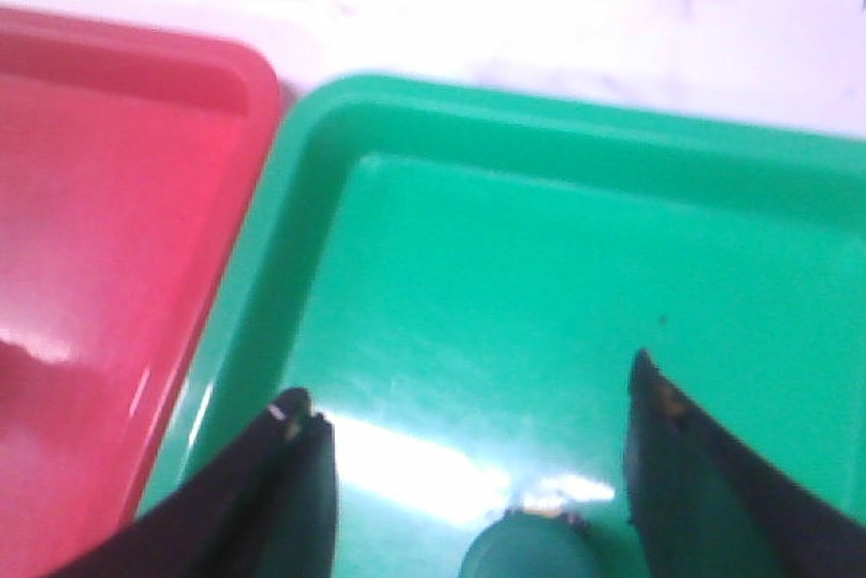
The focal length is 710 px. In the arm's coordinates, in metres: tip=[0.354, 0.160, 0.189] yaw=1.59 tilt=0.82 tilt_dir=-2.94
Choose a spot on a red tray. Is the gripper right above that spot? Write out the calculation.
Red tray: pixel (137, 131)
Going straight down, the gripper lands at: (566, 512)
Error right in the picture ≈ -0.192 m
Error up in the picture ≈ 0.178 m
Picture right, in the arm's axes = (cos(yaw), sin(yaw)) = (cos(1.59), sin(1.59)) = (-0.019, 1.000)
Picture up, in the arm's axes = (-sin(yaw), cos(yaw)) = (-1.000, -0.019)
Move = error right · picture right + error up · picture up = -0.192 · (-0.019, 1.000) + 0.178 · (-1.000, -0.019) = (-0.174, -0.195) m
Goal = tip + move = (0.354, 0.160) + (-0.174, -0.195) = (0.180, -0.035) m
Distance to move = √((-0.174)² + (-0.195)²) = 0.261 m
Lined up (within 0.02 m)? 0.261 ≥ 0.02, so no
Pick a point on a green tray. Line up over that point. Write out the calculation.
Green tray: pixel (460, 259)
Going straight down, the gripper lands at: (566, 512)
Error right in the picture ≈ -0.035 m
Error up in the picture ≈ 0.098 m
Picture right, in the arm's axes = (cos(yaw), sin(yaw)) = (cos(1.59), sin(1.59)) = (-0.019, 1.000)
Picture up, in the arm's axes = (-sin(yaw), cos(yaw)) = (-1.000, -0.019)
Move = error right · picture right + error up · picture up = -0.035 · (-0.019, 1.000) + 0.098 · (-1.000, -0.019) = (-0.097, -0.037) m
Goal = tip + move = (0.354, 0.160) + (-0.097, -0.037) = (0.257, 0.123) m
Distance to move = √((-0.097)² + (-0.037)²) = 0.104 m
Already lined up (within 0.02 m)? 0.104 ≥ 0.02, so no
